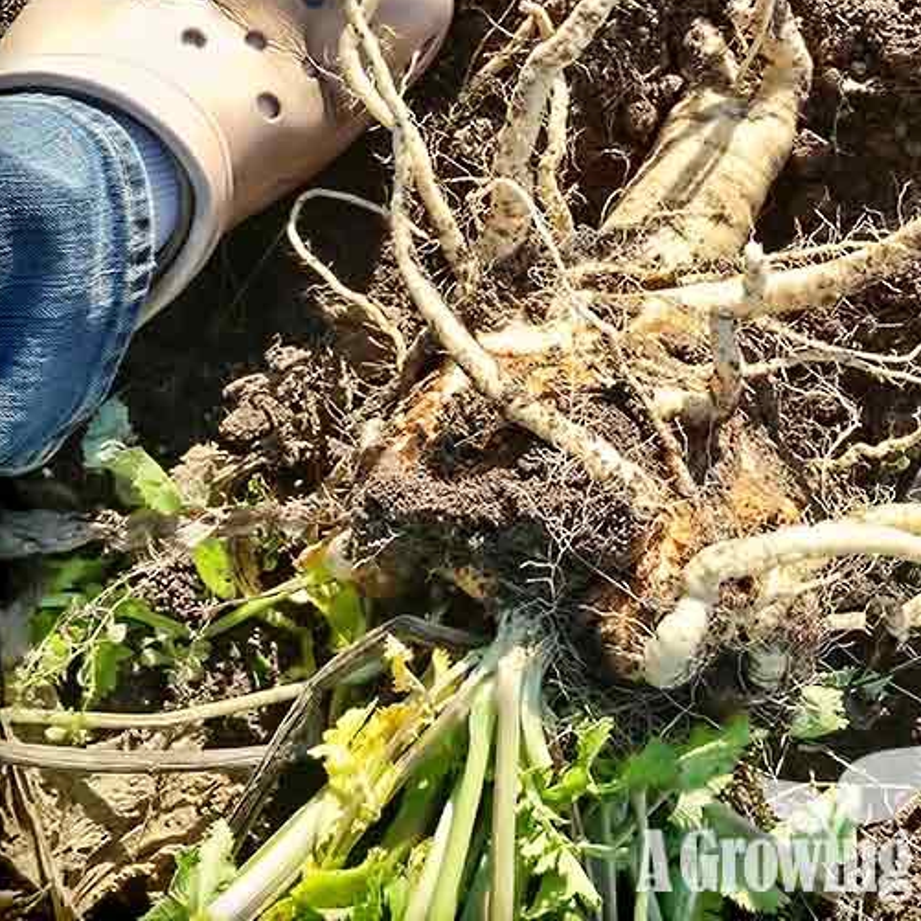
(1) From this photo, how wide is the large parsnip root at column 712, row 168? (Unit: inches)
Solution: 2 inches
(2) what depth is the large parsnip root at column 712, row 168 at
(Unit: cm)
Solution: 79 centimetres
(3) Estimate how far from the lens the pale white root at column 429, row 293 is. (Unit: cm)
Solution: 73 centimetres
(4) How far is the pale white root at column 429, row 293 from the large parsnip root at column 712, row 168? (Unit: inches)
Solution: 5 inches
